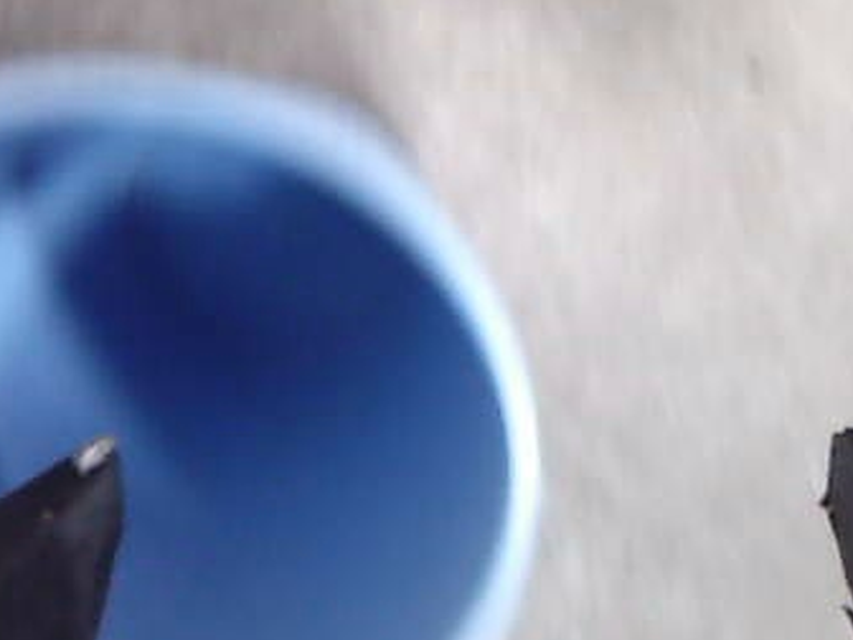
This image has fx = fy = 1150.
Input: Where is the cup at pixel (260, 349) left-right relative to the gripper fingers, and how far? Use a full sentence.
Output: Taken left-right from the claw, the cup at pixel (260, 349) is located 43 mm to the left.
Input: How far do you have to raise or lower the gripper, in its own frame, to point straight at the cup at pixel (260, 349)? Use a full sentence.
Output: For the arm to point straight at the cup at pixel (260, 349), its up/down shift in the gripper frame is 36 mm down.
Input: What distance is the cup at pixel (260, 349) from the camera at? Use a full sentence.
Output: By my estimate, the cup at pixel (260, 349) is 224 mm from the camera.
